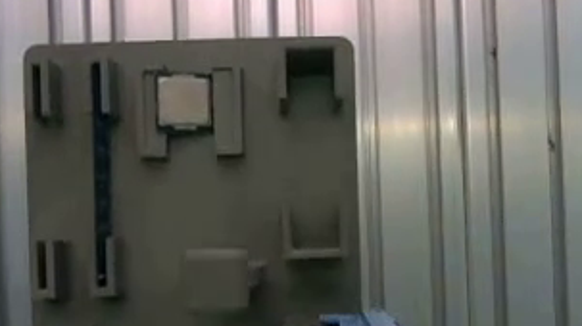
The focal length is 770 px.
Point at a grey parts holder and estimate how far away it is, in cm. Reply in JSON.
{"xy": [193, 163], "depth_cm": 47.9}
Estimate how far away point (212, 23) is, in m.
0.489
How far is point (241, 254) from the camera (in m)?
0.348
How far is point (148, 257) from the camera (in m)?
0.480
